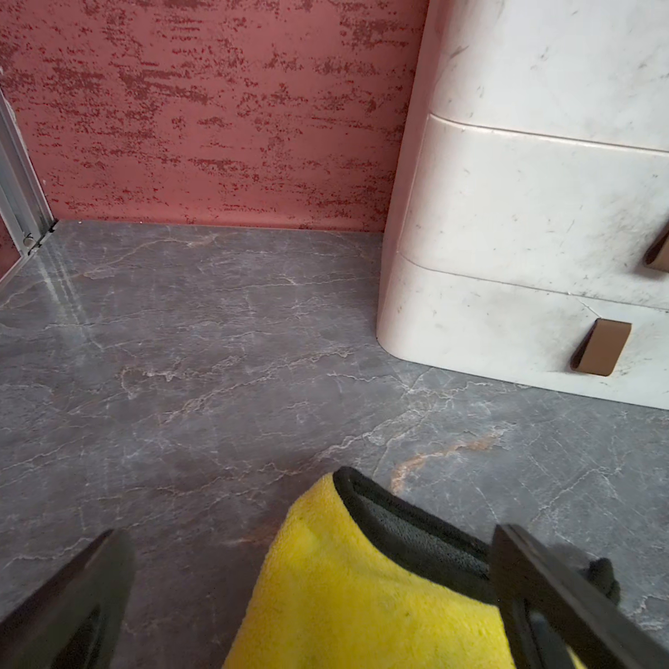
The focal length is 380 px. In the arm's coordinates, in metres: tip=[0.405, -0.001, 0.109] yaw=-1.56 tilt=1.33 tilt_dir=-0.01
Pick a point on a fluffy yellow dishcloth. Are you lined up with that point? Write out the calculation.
Fluffy yellow dishcloth: at (360, 596)
Going straight down, the gripper lands at: (299, 627)
Error right in the picture ≈ 0.024 m
Error up in the picture ≈ 0.011 m
Picture right, in the arm's axes = (cos(yaw), sin(yaw)) = (cos(-1.56), sin(-1.56)) = (0.011, -1.000)
Picture up, in the arm's axes = (-sin(yaw), cos(yaw)) = (1.000, 0.011)
Move = error right × picture right + error up × picture up = 0.024 × (0.011, -1.000) + 0.011 × (1.000, 0.011) = (0.011, -0.024) m
Goal = tip + move = (0.405, -0.001) + (0.011, -0.024) = (0.416, -0.025) m
Length of the move = √(0.011² + (-0.024)²) = 0.026 m
Lined up (within 0.02 m)? 0.026 ≥ 0.02, so no
